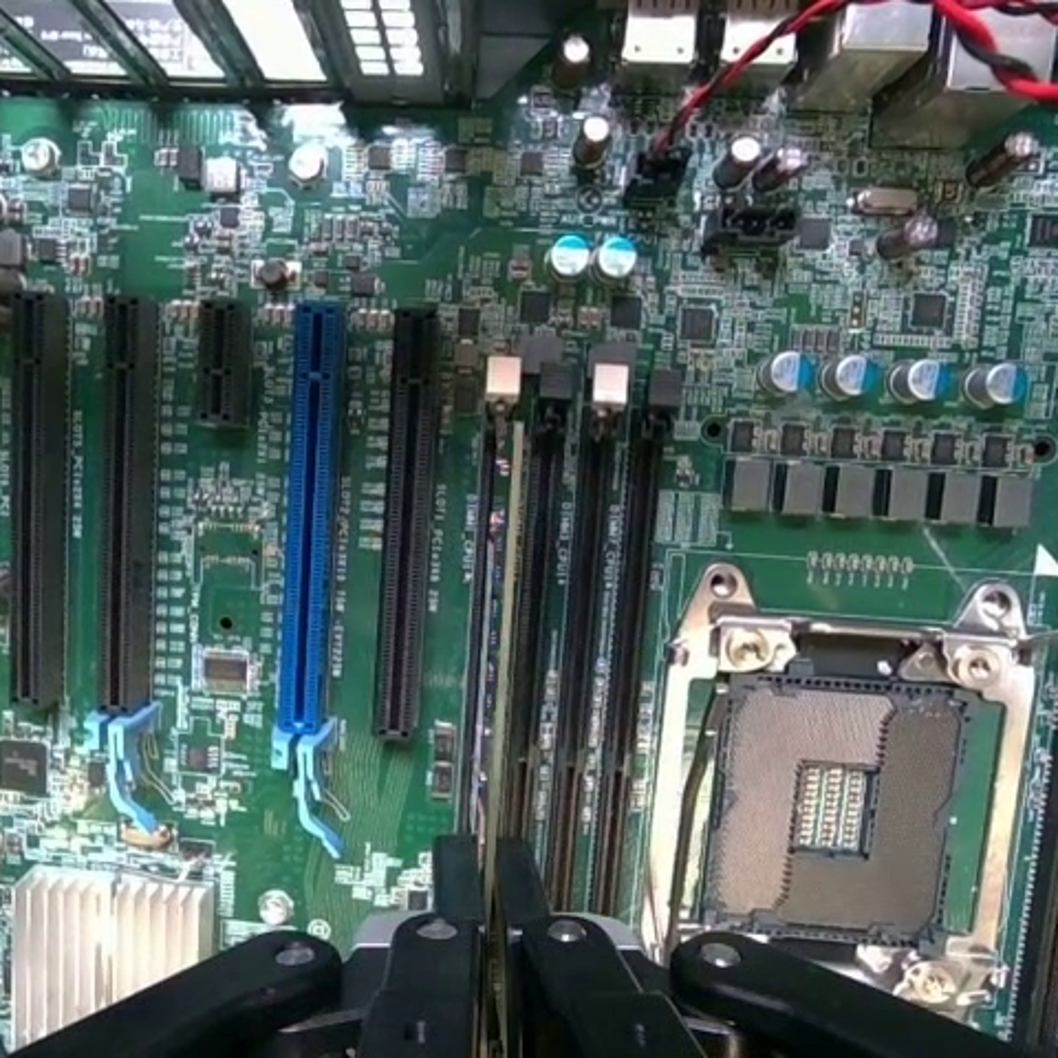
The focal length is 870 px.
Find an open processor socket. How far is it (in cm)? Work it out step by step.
Position in the image: (836, 805)
Edges: (658, 760), (1016, 804)
Size in the image = sqrt((1016 - 658)^2 + (804 - 760)^2) = 361 px
Physical size ≈ 7.7 cm
Depth = focal length * physical size / size in the image = 870 * 7.7 / 361 = 18.6 cm
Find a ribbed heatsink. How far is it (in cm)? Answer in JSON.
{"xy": [111, 951], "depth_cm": 19.6}
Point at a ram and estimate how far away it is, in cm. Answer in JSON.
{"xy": [505, 640], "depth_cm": 18.5}
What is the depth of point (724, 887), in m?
0.190
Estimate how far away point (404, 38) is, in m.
0.152
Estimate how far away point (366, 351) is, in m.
0.186
